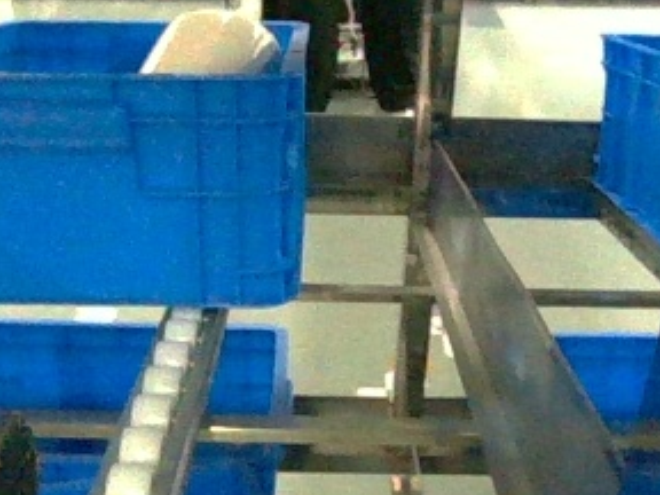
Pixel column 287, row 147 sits 0.608 m from the camera.
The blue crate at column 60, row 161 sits 0.606 m from the camera.
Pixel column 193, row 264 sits 0.636 m from the camera.
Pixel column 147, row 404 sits 0.541 m from the camera.
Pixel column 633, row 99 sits 0.894 m from the camera.
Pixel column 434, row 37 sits 0.971 m from the camera.
